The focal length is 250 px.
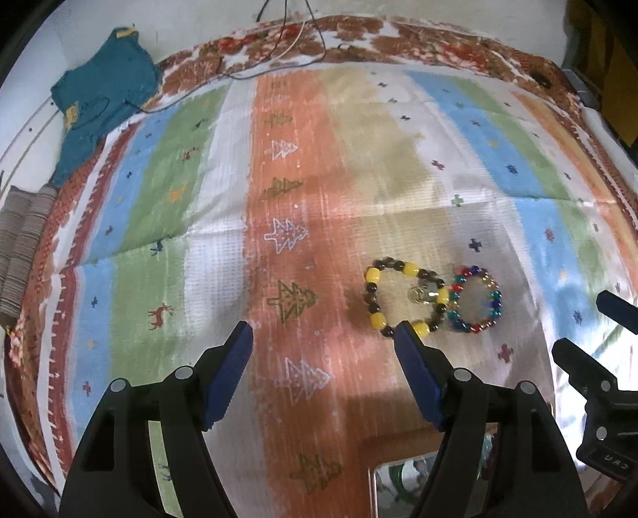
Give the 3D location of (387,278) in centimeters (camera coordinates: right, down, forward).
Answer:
(6.1, 1.7, 21.5)

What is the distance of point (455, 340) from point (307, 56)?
638 mm

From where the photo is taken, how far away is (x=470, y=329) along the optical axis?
18.7cm

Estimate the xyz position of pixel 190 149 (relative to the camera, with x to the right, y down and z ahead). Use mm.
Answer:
(-198, -168, 315)

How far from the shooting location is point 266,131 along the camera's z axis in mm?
313

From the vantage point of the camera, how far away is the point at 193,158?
0.304 meters

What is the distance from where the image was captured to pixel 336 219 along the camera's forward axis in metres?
0.244

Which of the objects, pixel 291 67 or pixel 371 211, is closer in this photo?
pixel 371 211

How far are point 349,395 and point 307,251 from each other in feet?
0.437

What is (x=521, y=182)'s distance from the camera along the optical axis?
25.5cm

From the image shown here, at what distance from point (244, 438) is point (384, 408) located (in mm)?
115

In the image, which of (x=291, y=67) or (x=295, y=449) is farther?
(x=291, y=67)

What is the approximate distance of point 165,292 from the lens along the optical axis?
216mm

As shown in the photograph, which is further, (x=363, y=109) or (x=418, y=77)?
(x=418, y=77)

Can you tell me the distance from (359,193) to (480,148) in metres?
0.223

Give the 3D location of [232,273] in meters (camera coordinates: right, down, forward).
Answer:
(-0.082, 0.014, 0.222)

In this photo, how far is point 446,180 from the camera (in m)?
0.255

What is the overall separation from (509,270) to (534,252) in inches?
2.26

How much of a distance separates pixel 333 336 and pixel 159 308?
0.571 feet

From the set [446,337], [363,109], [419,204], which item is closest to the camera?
[446,337]

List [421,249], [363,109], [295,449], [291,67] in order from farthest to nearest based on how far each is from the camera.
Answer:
[291,67] > [363,109] > [421,249] > [295,449]

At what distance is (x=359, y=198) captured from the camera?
251mm

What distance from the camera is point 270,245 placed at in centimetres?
23.4
